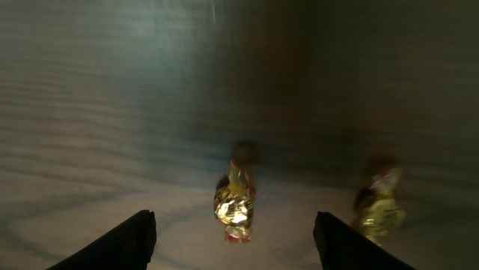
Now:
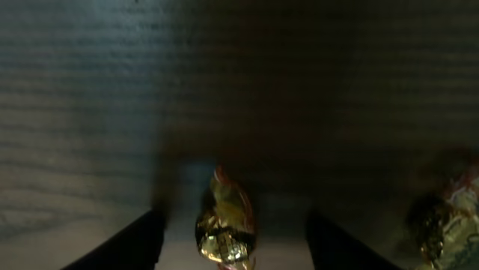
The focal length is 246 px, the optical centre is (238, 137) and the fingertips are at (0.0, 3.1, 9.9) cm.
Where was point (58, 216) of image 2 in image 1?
[118, 189]
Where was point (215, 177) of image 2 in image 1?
[231, 164]
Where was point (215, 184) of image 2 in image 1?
[230, 169]
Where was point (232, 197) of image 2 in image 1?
[240, 178]
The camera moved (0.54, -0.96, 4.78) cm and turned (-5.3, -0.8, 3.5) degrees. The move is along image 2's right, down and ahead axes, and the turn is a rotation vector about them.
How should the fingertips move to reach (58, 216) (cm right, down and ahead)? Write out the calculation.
Match in image 1: (118, 189)
Lens distortion: small
Without the rotation = (118, 189) rotated by (5.3, 0.8, -3.5) degrees = (127, 172)
Disparity in x = 127 - 58 = 69 px
Pixels from centre = 127 - 238 = -111 px
Depth = (focal length · move right - pixels from centre · move ahead) / disparity = (246 · 0.54 - (-111) · 4.78) / 69 = (132.84 - (-530.58)) / 69 = 663.42 / 69 = 9.6 cm
Right of the camera = (x - centre x) · depth / focal length = (58 - 238) · 9.6 / 246 = -7.0 cm
Down from the camera = (y - centre y) · depth / focal length = (216 - 137) · 9.6 / 246 = 3.1 cm
Offset = (right, down, depth) - fingertips = (-7.0, 3.1, 9.6) - (0.0, 3.1, 9.9) = (-7.0, 0.0, -0.3) cm
Between the fingers? no
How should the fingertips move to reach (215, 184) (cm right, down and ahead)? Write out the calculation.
Match in image 1: (230, 169)
Lens distortion: small
Without the rotation = (230, 169) rotated by (5.3, 0.8, -3.5) degrees = (235, 146)
Disparity in y = 146 - 184 = -38 px
Pixels from centre = 146 - 137 = 9 px
Depth = (focal length · move down - pixels from centre · move ahead) / disparity = (246 · (-0.96) - 9 · 4.78) / (-38) = (-236.16 - 43.02) / (-38) = -279.18 / (-38) = 7.3 cm
Right of the camera = (x - centre x) · depth / focal length = (215 - 238) · 7.3 / 246 = -0.7 cm
Down from the camera = (y - centre y) · depth / focal length = (184 - 137) · 7.3 / 246 = 1.4 cm
Offset = (right, down, depth) - fingertips = (-0.7, 1.4, 7.3) - (0.0, 3.1, 9.9) = (-0.7, -1.7, -2.6) cm
Between the fingers? no
